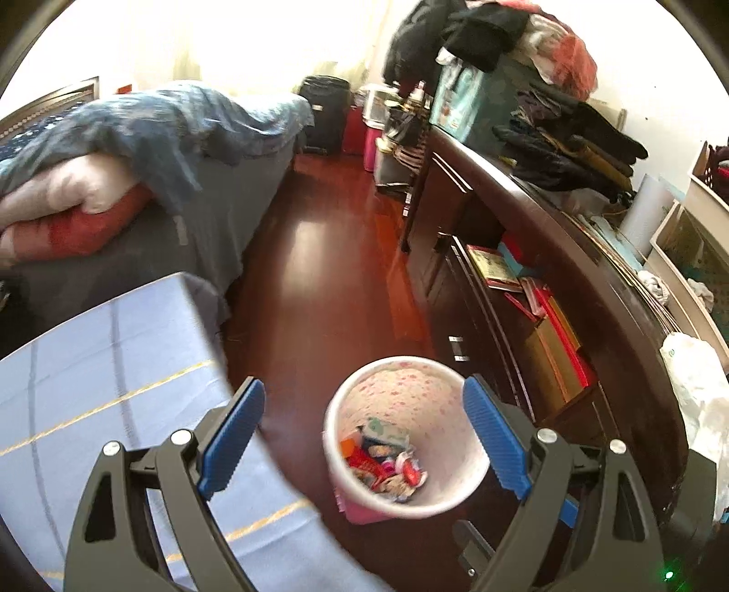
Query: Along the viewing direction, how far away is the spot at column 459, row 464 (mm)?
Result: 353 mm
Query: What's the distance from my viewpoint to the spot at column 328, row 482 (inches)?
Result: 23.1 in
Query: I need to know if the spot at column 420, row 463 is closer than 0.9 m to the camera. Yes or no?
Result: yes
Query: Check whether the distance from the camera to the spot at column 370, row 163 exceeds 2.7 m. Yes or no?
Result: no
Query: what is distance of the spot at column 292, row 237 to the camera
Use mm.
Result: 1272 mm
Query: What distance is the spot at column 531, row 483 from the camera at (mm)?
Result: 52 mm
